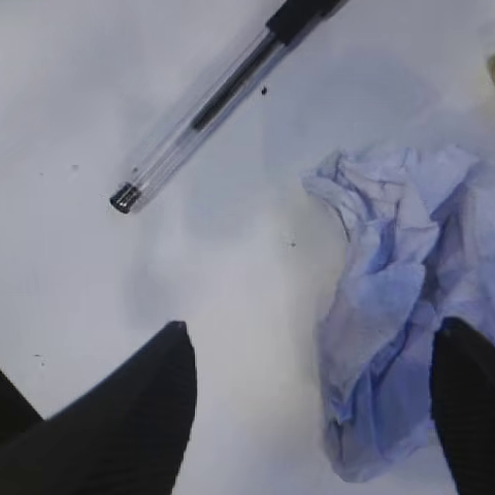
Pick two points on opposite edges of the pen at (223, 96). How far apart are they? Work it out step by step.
Actual size ≈ 1.7 cm
Opposite edges: (203, 76), (236, 109)
Size in pixels = √((236 − 203)² + (109 − 76)²) = 47 px
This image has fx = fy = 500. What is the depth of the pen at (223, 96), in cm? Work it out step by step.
Distance = focal length × actual size / size in pixels = 500 × 1.7 / 47 = 18.1 cm
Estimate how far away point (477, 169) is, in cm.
16.7
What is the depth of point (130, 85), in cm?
18.7
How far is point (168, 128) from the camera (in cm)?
18.8
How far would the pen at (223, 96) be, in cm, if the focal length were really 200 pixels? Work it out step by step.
Distance = focal length × actual size / size in pixels = 200 × 1.7 / 47 = 7.2 cm
